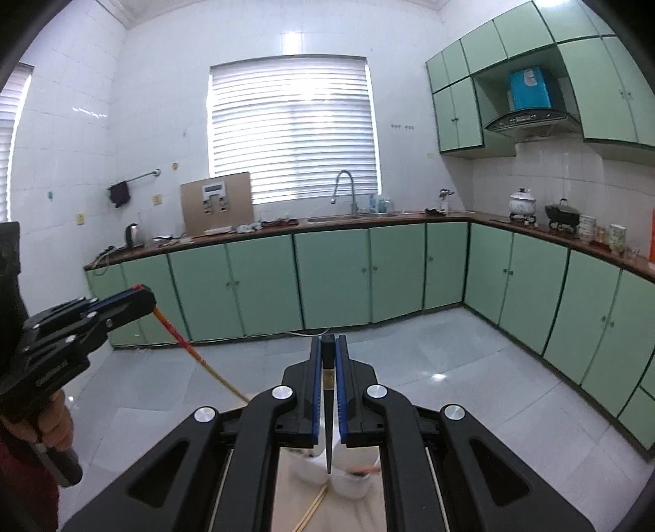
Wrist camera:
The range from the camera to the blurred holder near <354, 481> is 0.9 feet.
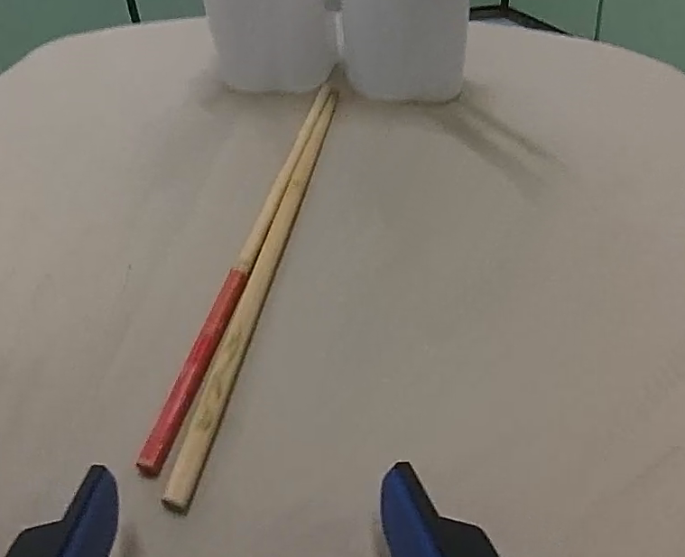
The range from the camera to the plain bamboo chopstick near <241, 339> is 0.6 feet.
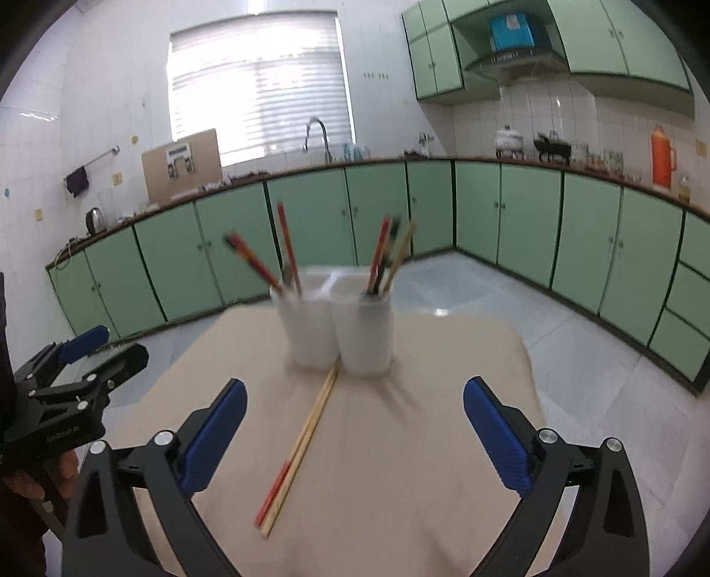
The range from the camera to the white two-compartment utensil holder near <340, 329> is 1.1 feet.
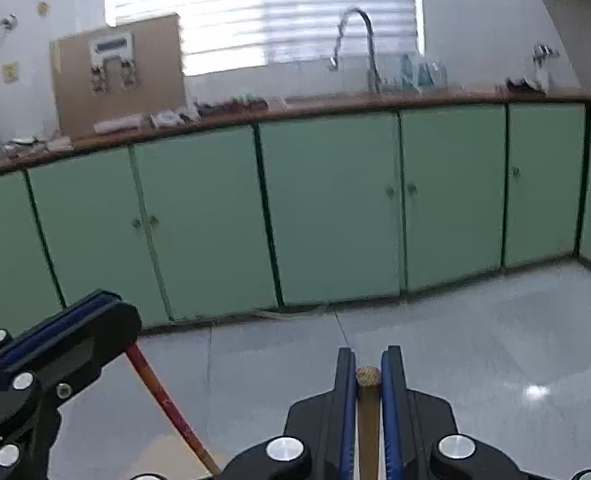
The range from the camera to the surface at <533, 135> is 5.2 feet.
